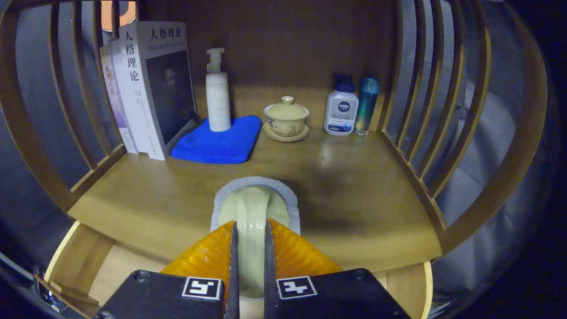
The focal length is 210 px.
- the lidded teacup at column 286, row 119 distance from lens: 36.0 cm
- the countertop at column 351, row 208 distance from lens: 26.7 cm
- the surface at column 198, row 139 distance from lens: 35.3 cm
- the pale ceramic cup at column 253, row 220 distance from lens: 14.0 cm
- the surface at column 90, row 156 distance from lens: 23.3 cm
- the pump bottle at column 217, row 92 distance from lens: 37.3 cm
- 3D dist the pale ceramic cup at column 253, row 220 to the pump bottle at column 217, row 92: 32.6 cm
